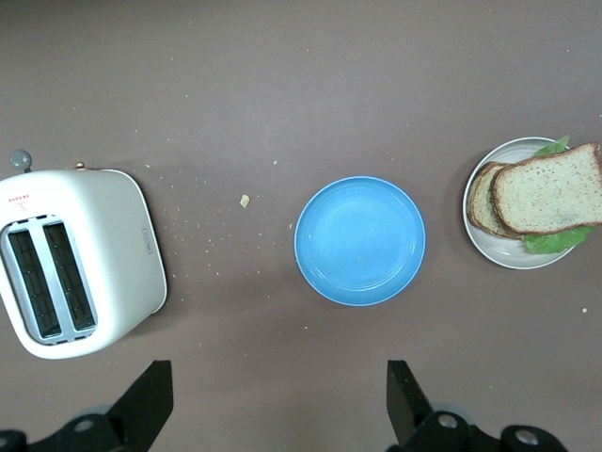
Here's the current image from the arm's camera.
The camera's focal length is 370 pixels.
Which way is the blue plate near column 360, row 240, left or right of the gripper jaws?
Right
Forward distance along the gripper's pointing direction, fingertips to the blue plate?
40.6cm
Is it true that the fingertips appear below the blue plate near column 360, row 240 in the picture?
Yes
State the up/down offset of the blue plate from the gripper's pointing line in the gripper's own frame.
Up: 1.0cm
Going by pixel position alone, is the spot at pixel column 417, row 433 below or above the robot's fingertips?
Below
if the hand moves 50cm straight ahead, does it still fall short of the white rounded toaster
No
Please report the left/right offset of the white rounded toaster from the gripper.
Left: 24.2cm
